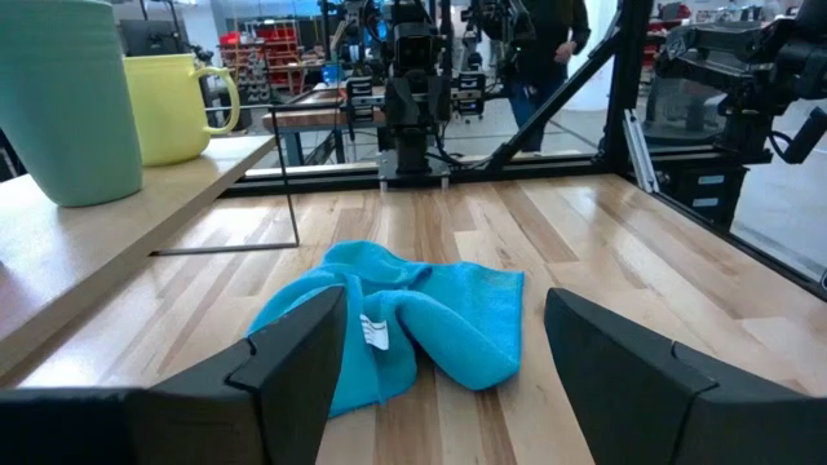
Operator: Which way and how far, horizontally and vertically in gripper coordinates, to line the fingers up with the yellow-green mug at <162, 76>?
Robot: 225 millimeters to the left / 62 millimeters up
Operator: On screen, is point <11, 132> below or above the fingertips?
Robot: above
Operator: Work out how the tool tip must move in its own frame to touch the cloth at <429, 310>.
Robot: 1 millimeter to the left / 100 millimeters down / 173 millimeters forward
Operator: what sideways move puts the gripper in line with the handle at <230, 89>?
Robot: 182 millimeters to the left
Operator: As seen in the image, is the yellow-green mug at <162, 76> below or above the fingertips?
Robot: above
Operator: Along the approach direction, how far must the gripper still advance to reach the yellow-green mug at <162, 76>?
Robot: approx. 276 millimeters
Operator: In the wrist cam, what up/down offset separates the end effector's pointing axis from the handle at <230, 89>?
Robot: 51 millimeters up
